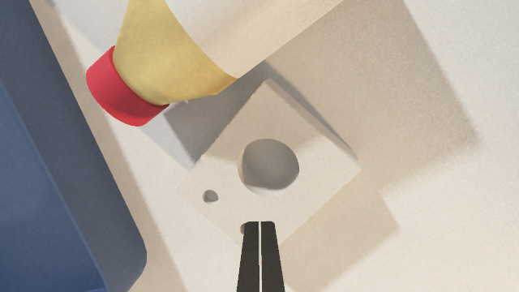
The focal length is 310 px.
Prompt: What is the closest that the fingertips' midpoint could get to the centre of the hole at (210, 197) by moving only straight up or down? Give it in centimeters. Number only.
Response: 2.6

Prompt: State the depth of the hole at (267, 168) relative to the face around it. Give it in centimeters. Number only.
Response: 1.4

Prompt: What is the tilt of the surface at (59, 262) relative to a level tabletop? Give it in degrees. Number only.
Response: 0

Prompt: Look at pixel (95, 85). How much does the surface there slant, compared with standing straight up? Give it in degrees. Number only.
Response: 72

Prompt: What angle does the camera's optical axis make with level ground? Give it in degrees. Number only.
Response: 71

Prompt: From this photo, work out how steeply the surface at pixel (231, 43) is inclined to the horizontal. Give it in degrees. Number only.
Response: 38

